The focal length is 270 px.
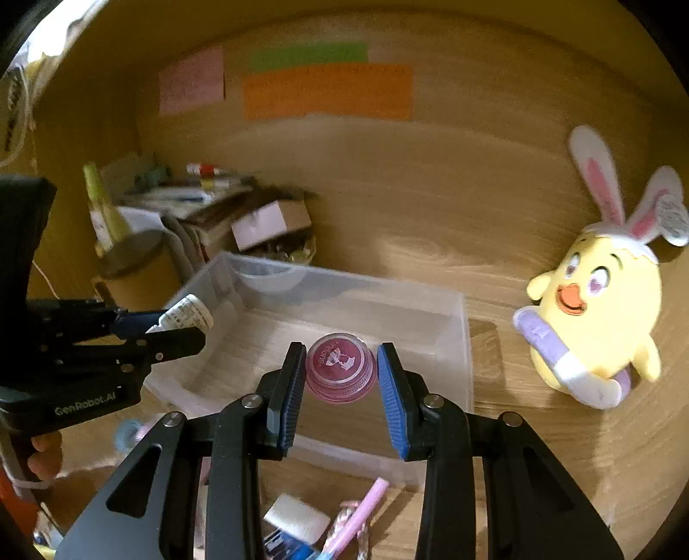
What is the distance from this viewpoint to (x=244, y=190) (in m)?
0.29

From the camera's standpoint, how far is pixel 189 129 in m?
0.30

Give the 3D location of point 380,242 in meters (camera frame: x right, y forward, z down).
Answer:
(0.051, 0.331, -0.055)

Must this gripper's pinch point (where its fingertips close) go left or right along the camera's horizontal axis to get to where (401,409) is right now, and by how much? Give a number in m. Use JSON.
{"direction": "right", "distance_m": 0.018}

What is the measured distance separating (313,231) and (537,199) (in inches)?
11.12

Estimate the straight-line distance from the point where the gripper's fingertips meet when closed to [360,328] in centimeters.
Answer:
15.4

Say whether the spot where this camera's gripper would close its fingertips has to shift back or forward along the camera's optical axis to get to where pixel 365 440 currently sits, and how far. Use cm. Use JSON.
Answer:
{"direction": "forward", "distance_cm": 6.5}

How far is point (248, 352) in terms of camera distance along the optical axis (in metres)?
0.27

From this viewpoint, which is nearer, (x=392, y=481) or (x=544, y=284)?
(x=392, y=481)

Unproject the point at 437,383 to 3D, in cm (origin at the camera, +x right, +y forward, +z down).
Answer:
(9.1, 22.4, 9.0)

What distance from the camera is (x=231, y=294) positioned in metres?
0.30

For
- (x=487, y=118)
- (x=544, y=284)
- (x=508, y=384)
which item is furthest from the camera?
(x=544, y=284)

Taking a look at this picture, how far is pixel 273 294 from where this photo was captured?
0.949ft

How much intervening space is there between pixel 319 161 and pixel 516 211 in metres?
0.24

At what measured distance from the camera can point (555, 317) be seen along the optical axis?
0.623 ft

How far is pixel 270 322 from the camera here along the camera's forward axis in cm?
30.1

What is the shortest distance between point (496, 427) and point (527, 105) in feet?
0.95

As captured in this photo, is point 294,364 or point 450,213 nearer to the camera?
point 294,364

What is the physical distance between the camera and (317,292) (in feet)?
0.88

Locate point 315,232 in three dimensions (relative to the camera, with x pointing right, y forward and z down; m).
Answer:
(-0.033, 0.346, -0.071)

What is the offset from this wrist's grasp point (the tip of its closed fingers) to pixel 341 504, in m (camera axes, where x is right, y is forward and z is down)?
(0.000, 0.021, 0.127)

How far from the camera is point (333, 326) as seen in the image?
0.956 ft

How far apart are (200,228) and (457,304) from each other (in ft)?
0.92

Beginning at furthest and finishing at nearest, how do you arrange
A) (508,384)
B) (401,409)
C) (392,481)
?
(508,384) → (392,481) → (401,409)

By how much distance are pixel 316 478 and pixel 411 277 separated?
0.867 feet

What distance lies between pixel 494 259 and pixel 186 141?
1.542 feet
